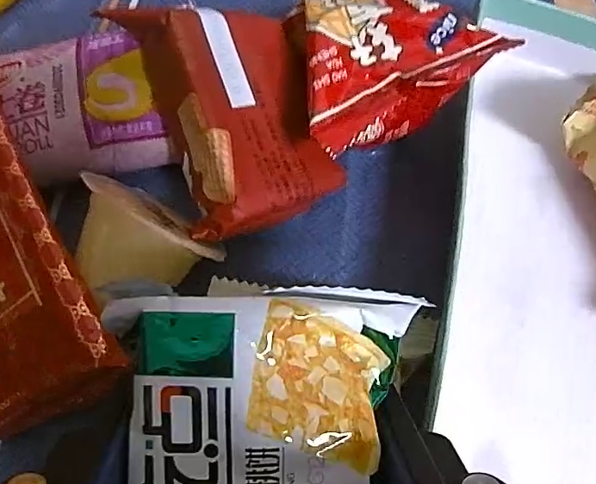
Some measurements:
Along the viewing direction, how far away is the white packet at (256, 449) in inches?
3.6

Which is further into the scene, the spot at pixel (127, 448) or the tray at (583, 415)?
tray at (583, 415)

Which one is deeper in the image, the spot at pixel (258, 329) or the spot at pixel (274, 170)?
spot at pixel (274, 170)

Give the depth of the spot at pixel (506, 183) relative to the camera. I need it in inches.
6.8

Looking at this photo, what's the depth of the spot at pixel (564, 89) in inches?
7.5

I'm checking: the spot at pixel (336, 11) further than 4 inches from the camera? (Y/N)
Y

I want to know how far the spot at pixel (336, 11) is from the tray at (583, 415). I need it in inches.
5.7

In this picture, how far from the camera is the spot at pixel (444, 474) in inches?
3.2

